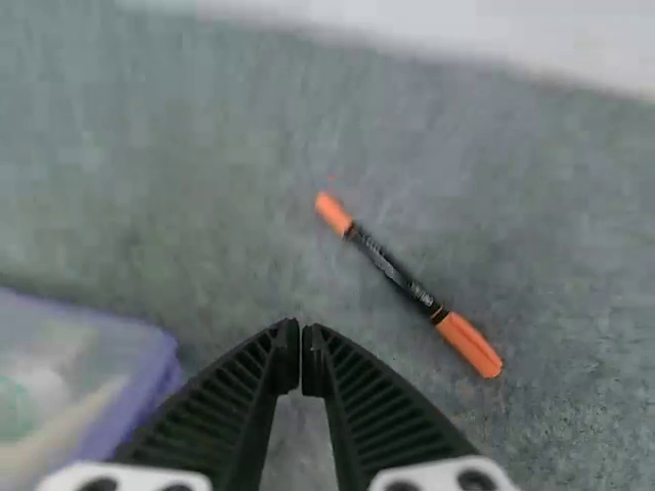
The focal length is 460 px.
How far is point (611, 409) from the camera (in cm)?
24.8
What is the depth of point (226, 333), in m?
0.239
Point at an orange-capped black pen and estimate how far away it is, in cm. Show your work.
Pixel: (409, 285)
Edges: (318, 193), (500, 374)
Span in pixels = sqrt((500 - 318)^2 + (374 - 193)^2) = 257 px
Actual span ≈ 13.8 cm
Distance = focal length * actual span / span in pixels = 460 * 13.8 / 257 = 24.7 cm
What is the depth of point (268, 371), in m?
0.109
